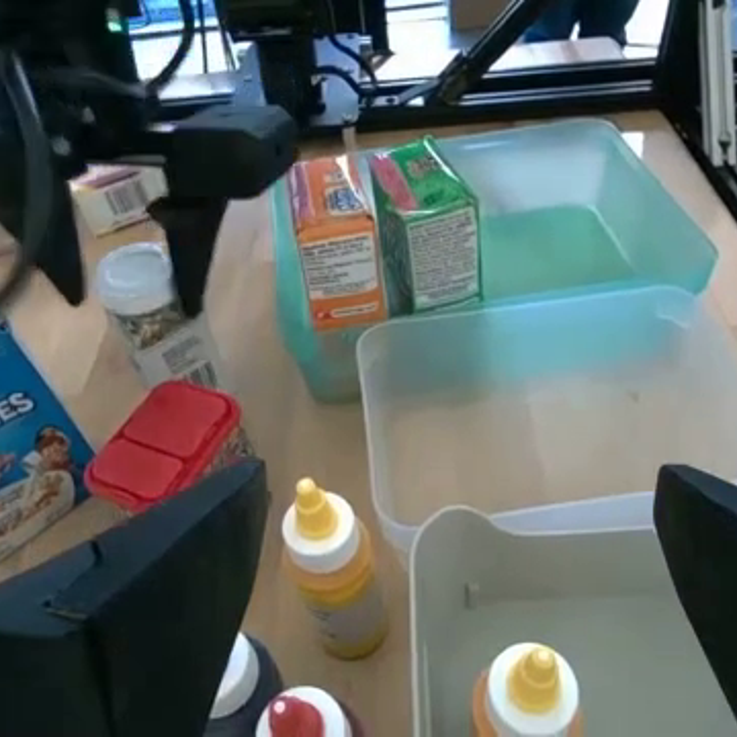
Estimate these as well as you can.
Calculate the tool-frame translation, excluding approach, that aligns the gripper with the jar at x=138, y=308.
left: 14.1 cm; down: 2.6 cm
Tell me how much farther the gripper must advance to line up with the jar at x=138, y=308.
22.7 cm
